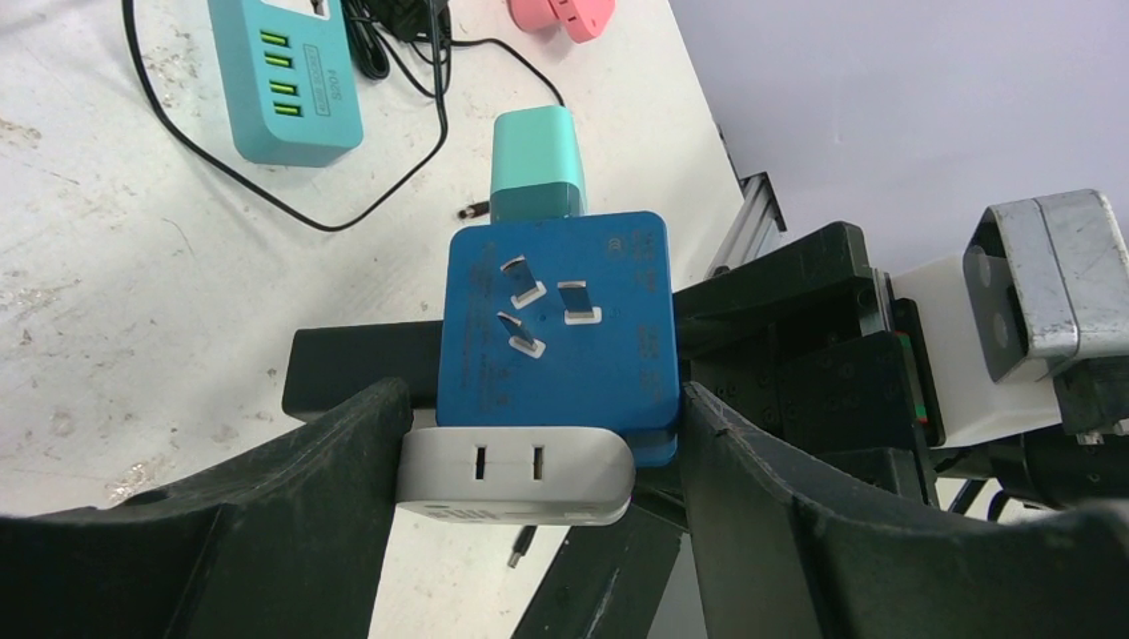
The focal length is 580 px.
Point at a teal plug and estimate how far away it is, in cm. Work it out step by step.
Location: (280, 45)
Opposite edges: (223, 91), (352, 68)
Apparent size = √((352 - 223)² + (91 - 68)²) = 131 px
Real size ≈ 5.7 cm
Depth = focal length · real size / apparent size = 580 · 5.7 / 131 = 25.2 cm
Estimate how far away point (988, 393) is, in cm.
16.7
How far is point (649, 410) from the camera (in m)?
0.14
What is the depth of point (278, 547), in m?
0.08
